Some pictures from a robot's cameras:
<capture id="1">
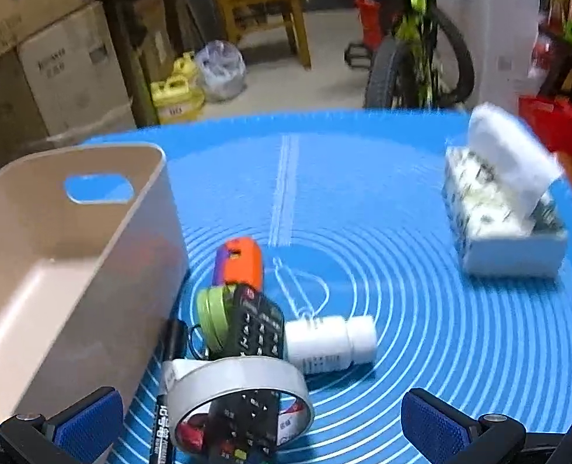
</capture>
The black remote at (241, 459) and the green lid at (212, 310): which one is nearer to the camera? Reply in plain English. Looks like the black remote.
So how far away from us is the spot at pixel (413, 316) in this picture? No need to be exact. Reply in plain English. That's 0.32 meters.
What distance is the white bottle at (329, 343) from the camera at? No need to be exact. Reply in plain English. 0.27 meters from the camera.
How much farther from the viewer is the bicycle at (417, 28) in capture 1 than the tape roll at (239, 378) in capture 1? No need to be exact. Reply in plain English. By about 0.73 meters.
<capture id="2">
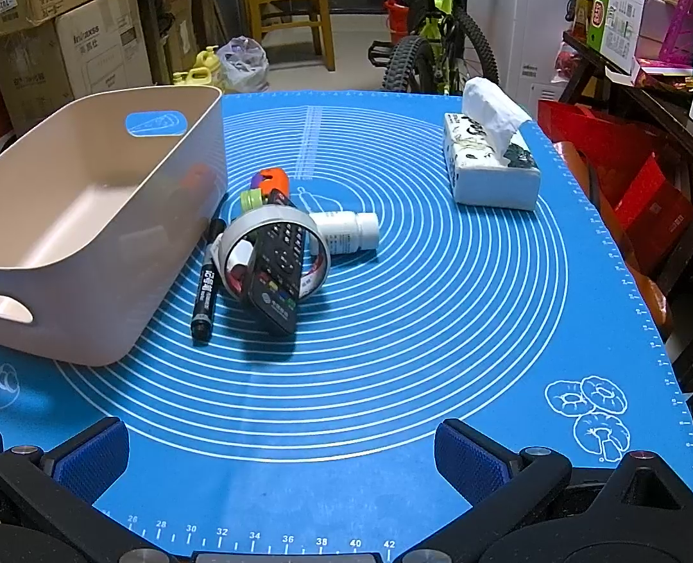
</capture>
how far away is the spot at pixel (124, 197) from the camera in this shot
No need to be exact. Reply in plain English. I'd estimate 0.50 meters.
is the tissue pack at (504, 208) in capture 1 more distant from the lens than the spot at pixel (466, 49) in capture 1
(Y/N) N.
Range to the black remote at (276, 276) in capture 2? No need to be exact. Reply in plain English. The depth is 0.36 meters.
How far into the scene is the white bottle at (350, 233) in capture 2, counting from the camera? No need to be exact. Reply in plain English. Estimated at 0.41 meters.
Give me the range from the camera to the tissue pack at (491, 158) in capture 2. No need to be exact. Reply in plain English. 0.46 meters.
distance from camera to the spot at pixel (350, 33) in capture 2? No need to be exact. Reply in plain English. It's roughly 2.63 meters from the lens.
